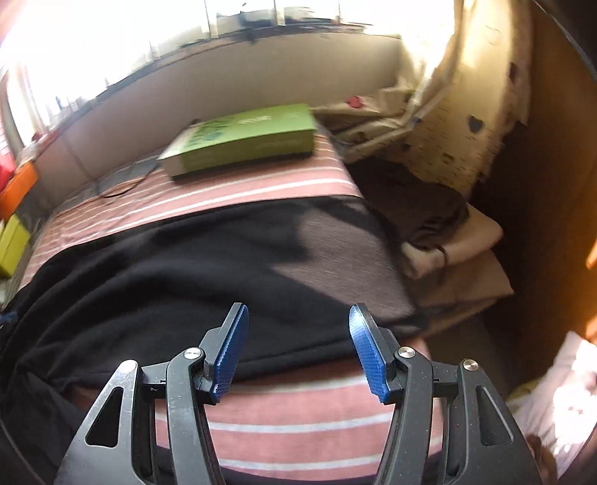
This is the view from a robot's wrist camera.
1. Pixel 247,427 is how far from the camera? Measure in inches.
4.7 in
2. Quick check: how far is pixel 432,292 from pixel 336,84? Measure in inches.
20.6 in
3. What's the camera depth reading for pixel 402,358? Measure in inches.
2.7 in
